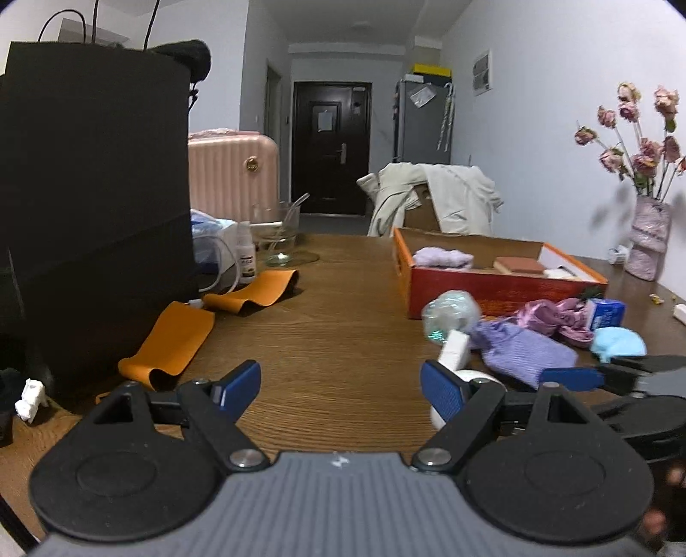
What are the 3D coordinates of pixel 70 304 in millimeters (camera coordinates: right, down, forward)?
(-235, 16, 204)

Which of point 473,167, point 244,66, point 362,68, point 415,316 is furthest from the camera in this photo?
point 362,68

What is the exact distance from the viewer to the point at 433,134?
287.0 cm

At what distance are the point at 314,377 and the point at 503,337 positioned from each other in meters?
0.194

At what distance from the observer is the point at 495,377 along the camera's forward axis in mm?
290

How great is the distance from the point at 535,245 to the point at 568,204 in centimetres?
88.1

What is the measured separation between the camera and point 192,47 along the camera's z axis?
0.959 feet

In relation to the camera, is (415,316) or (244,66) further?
(244,66)

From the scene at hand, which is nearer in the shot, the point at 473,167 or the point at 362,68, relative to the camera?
the point at 473,167

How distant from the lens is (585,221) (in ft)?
3.351

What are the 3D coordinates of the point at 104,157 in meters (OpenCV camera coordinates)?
(-0.217, -0.118, 0.215)

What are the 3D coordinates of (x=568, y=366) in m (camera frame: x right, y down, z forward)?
(0.234, 0.083, 0.263)

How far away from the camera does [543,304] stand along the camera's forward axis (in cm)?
33.2

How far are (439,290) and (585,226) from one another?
3.676 ft

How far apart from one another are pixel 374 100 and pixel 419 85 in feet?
5.831

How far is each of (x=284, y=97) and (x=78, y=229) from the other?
14.990 ft

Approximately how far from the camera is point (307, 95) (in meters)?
4.242

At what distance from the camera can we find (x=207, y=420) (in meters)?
0.073

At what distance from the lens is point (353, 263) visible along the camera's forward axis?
1.964ft

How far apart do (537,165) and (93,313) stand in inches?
72.62

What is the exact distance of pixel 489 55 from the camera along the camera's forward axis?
1730 millimetres

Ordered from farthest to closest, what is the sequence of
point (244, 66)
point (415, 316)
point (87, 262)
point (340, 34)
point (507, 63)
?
point (340, 34)
point (244, 66)
point (507, 63)
point (415, 316)
point (87, 262)

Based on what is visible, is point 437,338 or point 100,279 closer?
point 100,279
